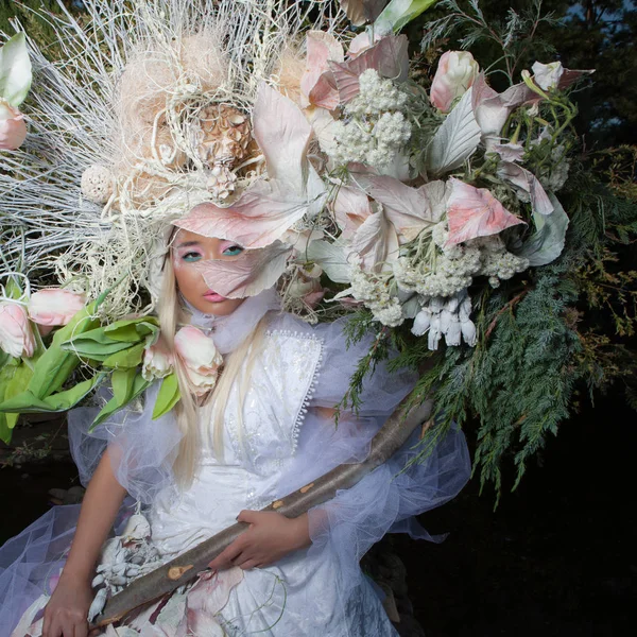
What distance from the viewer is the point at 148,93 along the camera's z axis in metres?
1.12

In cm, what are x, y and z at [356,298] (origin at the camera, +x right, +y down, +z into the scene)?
(5, -2, 90)

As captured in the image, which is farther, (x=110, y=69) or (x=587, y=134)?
(x=587, y=134)

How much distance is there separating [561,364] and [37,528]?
100cm

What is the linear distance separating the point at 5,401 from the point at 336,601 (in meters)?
0.62

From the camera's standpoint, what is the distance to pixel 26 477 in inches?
89.9

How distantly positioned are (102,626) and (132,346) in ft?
1.52

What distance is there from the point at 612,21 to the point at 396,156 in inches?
68.4

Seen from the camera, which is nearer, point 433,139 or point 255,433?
point 433,139

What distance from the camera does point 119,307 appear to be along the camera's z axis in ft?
3.85

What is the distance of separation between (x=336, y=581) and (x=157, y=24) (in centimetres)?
95

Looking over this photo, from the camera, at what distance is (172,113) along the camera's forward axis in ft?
3.67

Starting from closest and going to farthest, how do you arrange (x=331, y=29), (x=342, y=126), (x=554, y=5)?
(x=342, y=126)
(x=331, y=29)
(x=554, y=5)

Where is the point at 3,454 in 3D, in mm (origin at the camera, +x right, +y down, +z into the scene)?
(-923, 400, 2074)

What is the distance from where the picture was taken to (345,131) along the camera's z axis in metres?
0.81

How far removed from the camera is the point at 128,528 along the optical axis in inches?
50.2

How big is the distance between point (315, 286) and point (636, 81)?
1462 millimetres

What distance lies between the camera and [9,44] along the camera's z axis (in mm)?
1100

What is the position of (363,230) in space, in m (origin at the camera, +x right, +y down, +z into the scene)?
(0.05, -0.10, 0.85)

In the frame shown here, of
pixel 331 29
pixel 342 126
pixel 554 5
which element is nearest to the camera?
pixel 342 126

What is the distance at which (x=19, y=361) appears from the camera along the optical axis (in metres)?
1.19

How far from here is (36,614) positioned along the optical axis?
1198 millimetres
